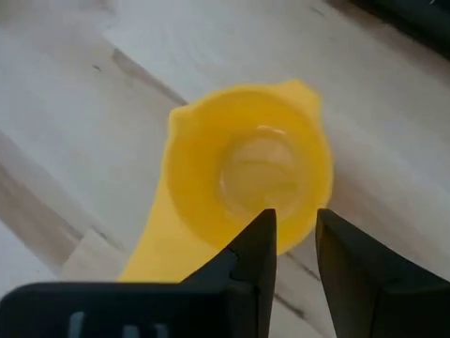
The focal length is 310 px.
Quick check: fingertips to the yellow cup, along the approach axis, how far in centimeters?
Along the gripper's pointing direction, the yellow cup lies ahead of the fingertips by 4.8 cm.
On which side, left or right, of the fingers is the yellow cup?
Relative to the end effector, the yellow cup falls on the left.
